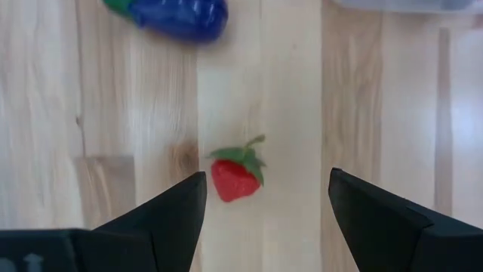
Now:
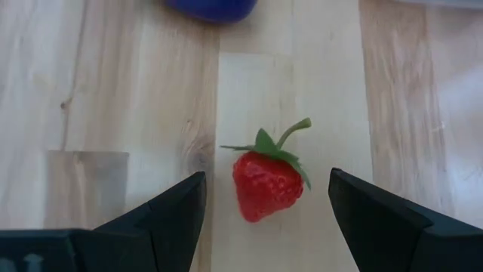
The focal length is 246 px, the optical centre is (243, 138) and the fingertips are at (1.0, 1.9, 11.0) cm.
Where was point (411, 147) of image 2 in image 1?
[354, 138]
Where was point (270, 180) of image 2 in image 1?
[236, 179]
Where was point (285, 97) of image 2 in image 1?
[254, 103]
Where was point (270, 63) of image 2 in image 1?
[241, 73]
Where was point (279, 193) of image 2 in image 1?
[242, 188]
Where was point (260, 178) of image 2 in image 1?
[229, 178]
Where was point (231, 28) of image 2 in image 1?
[207, 43]
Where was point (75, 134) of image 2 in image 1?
[90, 143]
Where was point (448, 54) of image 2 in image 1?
[398, 57]
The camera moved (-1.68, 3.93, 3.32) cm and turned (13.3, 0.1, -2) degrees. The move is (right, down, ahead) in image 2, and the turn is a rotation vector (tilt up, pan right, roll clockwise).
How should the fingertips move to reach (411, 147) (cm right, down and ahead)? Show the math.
Same point in image 1: (354, 138)
Lens distortion: small
Without the rotation = (354, 138) rotated by (-13.3, -0.1, 2) degrees = (356, 200)
Parallax in x = 356 - 411 = -55 px
Pixels from centre = 356 - 243 = 113 px
Depth = (focal length × move right - pixels from centre × move ahead) / parallax = (246 × (-1.68) - 113 × 3.32) / (-55) = (-413.28 - 375.16) / (-55) = -788.44 / (-55) = 14.3 cm
Right of the camera = (x - centre x) × depth / focal length = (411 - 243) × 14.3 / 246 = 9.8 cm
Down from the camera = (y - centre y) × depth / focal length = (147 - 138) × 14.3 / 246 = 0.5 cm
Offset = (right, down, depth) - fingertips = (9.8, 0.5, 14.3) - (1.0, 1.9, 11.0) = (8.8, -1.4, 3.3) cm
Between the fingers? no
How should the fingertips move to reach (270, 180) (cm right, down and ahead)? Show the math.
Same point in image 1: (236, 179)
Lens distortion: small
Without the rotation = (236, 179) rotated by (-13.3, -0.1, 2) degrees = (232, 241)
Parallax in y = 241 - 180 = 61 px
Pixels from centre = 241 - 138 = 103 px
Depth = (focal length × move down - pixels from centre × move ahead) / parallax = (246 × 3.93 - 103 × 3.32) / 61 = (966.78 - 341.96) / 61 = 624.82 / 61 = 10.2 cm
Right of the camera = (x - centre x) × depth / focal length = (270 - 243) × 10.2 / 246 = 1.1 cm
Down from the camera = (y - centre y) × depth / focal length = (180 - 138) × 10.2 / 246 = 1.7 cm
Offset = (right, down, depth) - fingertips = (1.1, 1.7, 10.2) - (1.0, 1.9, 11.0) = (0.1, -0.2, -0.8) cm
Between the fingers? yes
